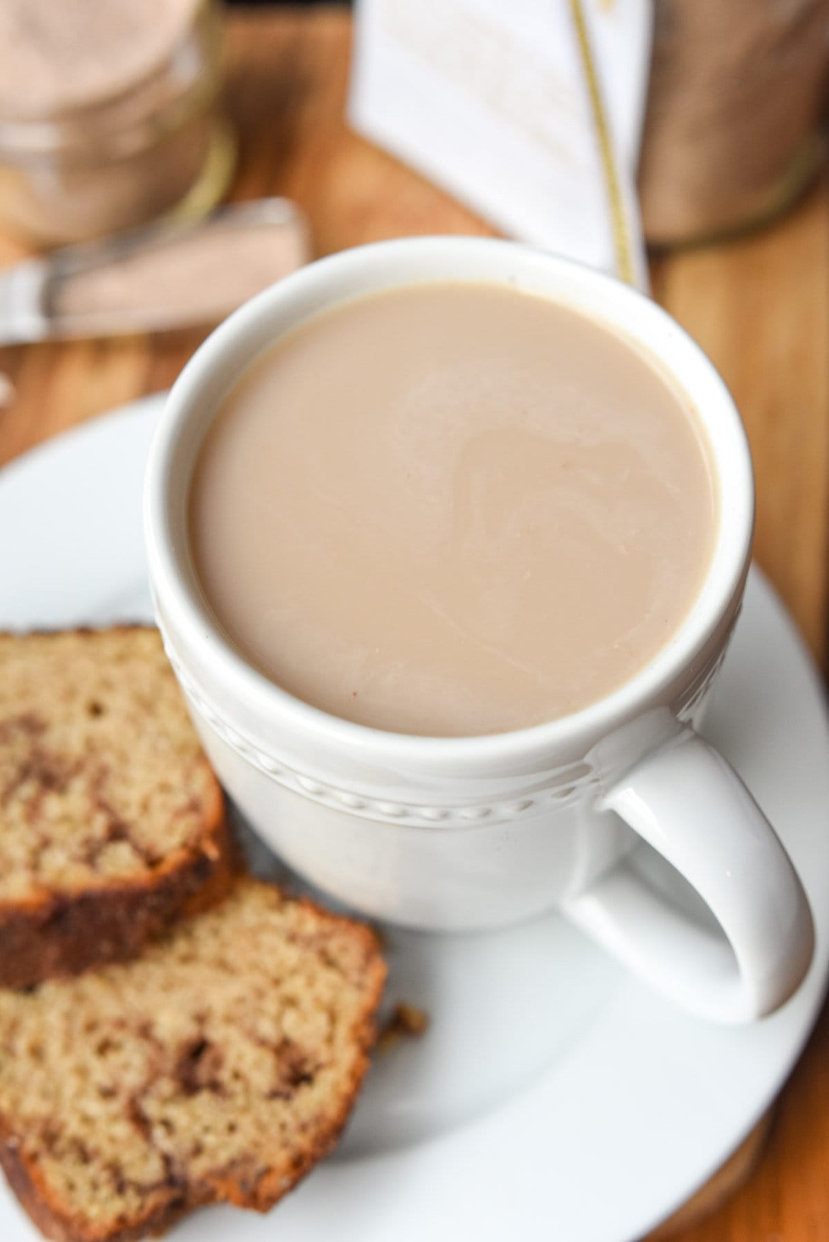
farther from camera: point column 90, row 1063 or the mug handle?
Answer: point column 90, row 1063
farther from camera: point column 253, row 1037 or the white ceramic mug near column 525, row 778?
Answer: point column 253, row 1037
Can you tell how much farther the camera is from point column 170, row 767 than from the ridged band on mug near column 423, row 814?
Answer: 0.076 meters
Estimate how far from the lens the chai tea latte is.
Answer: 0.311 meters
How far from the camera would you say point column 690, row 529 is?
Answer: 0.307 meters
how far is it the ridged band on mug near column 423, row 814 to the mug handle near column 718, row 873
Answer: 0.046 meters
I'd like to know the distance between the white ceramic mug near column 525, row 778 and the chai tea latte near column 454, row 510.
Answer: 0.050 meters
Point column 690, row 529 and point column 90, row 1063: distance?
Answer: 0.145 meters
